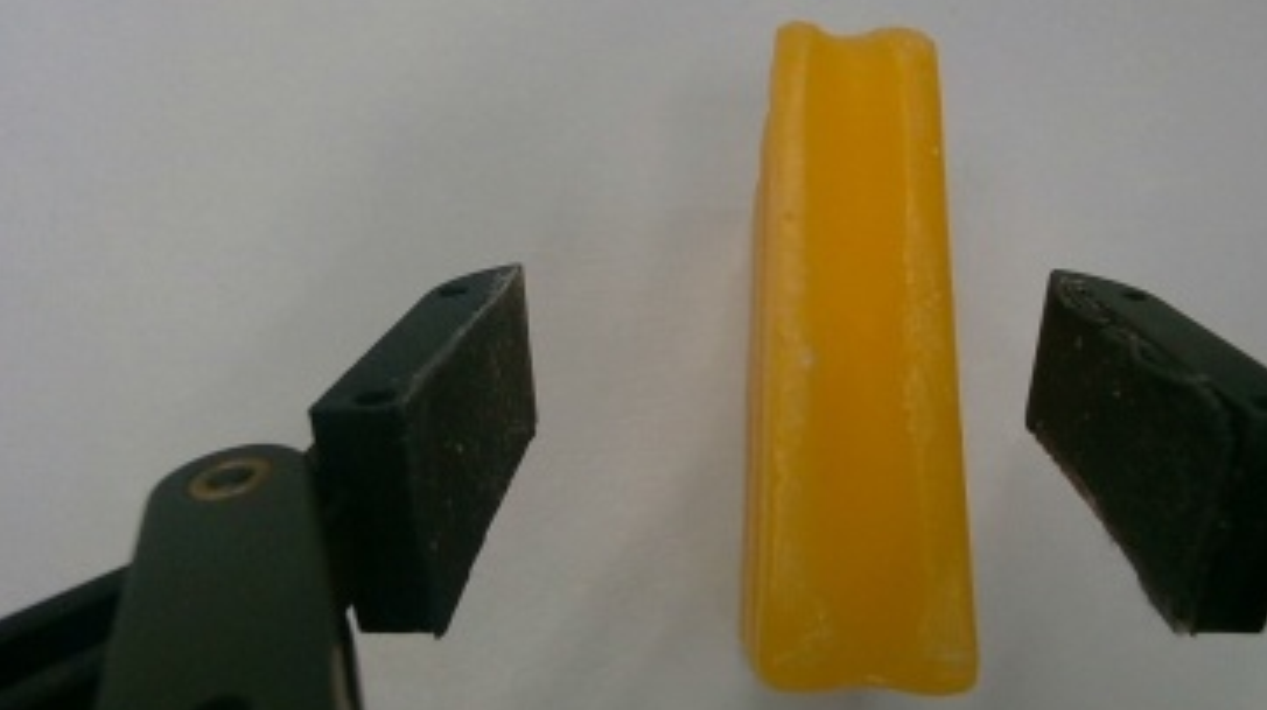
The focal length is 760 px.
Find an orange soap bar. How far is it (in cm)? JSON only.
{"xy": [855, 501], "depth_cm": 10.9}
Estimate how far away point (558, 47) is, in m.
0.211
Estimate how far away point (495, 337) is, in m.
0.096
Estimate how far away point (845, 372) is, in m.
0.115
